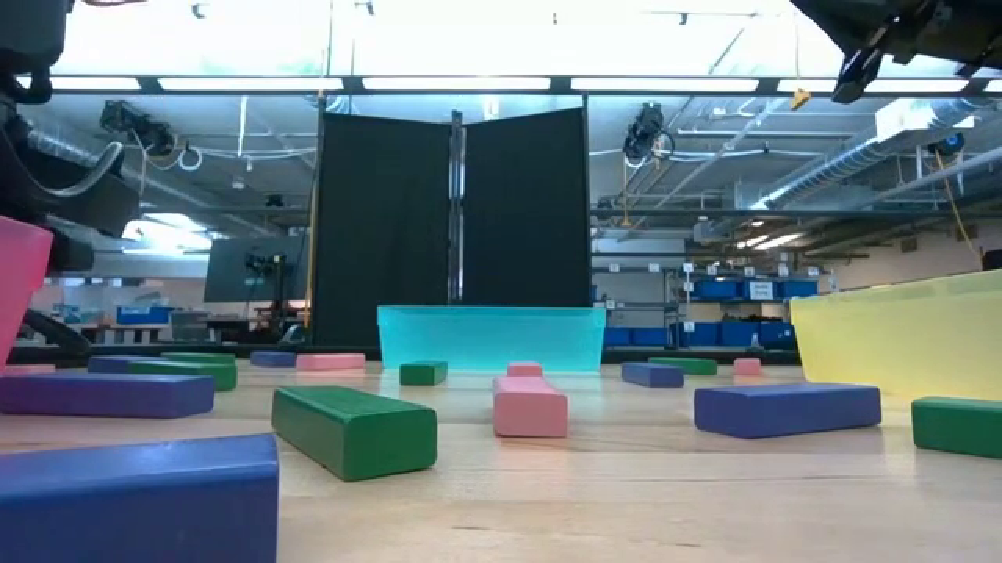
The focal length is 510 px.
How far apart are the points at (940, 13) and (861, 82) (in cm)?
8.0
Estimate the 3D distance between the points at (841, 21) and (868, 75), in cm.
6.3
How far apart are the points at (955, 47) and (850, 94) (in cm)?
8.2
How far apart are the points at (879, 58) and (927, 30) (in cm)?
7.1
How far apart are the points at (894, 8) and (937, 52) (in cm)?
4.9
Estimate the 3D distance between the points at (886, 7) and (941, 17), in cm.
3.5
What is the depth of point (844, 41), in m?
0.39
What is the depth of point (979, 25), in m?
0.34
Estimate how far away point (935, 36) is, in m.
0.35
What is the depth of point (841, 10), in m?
0.37
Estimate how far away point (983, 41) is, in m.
0.34
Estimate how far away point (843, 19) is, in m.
0.38
